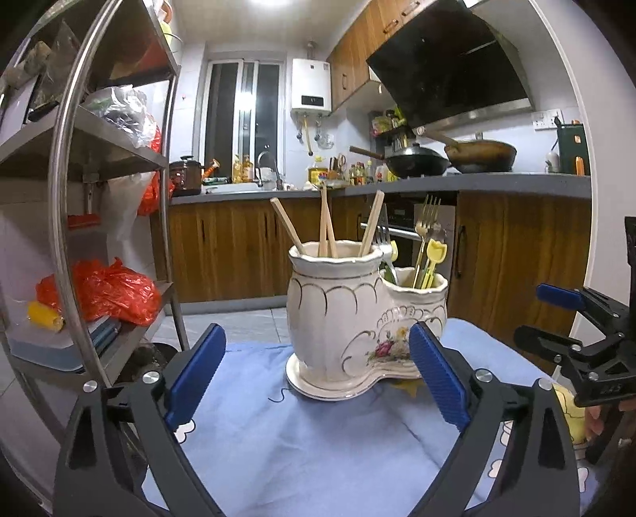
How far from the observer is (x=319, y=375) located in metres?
0.212

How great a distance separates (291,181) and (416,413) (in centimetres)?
201.6

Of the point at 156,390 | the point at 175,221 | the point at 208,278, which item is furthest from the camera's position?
the point at 208,278

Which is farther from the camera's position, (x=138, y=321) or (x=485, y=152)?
(x=485, y=152)

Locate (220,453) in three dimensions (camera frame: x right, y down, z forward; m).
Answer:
(-0.075, 0.154, 0.138)

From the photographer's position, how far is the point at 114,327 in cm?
36.0

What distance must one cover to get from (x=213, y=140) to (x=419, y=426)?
233.1 centimetres

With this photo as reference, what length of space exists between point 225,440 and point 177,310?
75.1 centimetres

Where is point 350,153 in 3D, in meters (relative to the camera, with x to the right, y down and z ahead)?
(0.289, -0.868, 1.842)

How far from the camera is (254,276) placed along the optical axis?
155.4cm

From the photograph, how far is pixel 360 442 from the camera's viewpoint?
16.4 centimetres

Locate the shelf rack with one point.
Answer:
(79,178)

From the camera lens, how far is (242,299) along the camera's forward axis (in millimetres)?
1566

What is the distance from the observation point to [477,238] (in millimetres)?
537

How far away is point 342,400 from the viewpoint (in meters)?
0.216

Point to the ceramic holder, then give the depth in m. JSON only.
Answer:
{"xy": [357, 318], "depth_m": 0.188}

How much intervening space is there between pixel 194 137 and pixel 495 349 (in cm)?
221.9

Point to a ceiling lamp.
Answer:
(274, 4)

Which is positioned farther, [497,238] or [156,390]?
[497,238]

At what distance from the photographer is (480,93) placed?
74.7 cm
